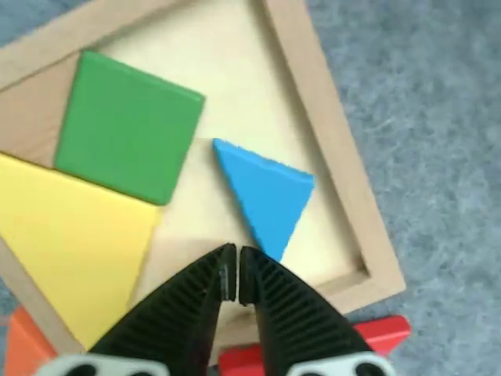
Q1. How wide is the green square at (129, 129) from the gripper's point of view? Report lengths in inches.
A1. 1.4 inches

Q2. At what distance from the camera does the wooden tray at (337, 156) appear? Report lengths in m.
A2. 0.107 metres

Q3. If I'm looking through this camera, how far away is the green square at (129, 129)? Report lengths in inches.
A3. 4.0 inches

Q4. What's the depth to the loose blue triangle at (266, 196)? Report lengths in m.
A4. 0.108 metres

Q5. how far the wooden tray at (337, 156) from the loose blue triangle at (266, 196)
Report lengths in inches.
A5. 1.0 inches

